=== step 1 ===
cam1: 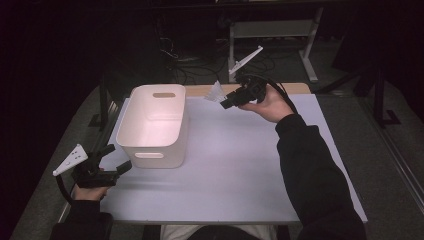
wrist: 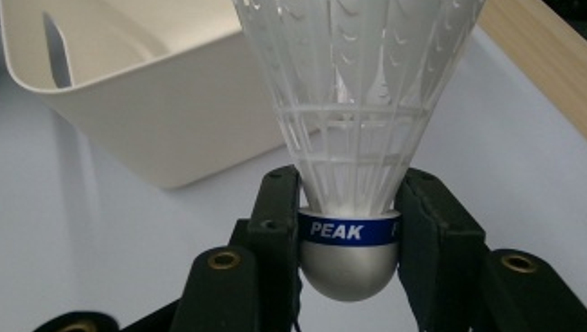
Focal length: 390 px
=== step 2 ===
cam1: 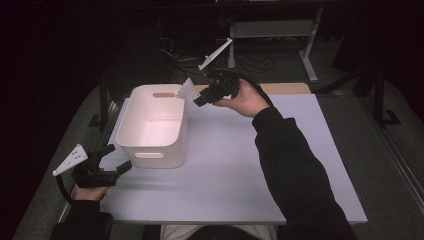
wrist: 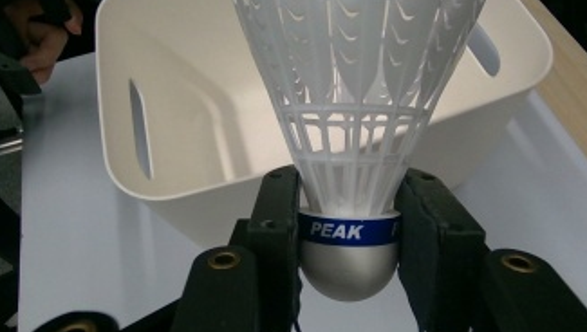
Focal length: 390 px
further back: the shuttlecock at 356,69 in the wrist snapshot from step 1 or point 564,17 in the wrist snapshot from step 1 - Point 564,17 in the wrist snapshot from step 1
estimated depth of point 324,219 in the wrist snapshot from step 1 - 0.088 m
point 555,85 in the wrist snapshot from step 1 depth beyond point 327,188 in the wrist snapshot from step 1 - 0.278 m
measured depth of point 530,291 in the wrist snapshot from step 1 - 0.060 m
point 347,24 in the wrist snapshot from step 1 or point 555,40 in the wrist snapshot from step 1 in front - Point 347,24 in the wrist snapshot from step 1
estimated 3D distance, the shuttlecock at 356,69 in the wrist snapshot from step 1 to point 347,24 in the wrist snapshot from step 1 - 0.009 m
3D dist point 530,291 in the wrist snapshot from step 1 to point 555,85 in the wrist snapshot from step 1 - 0.386 m
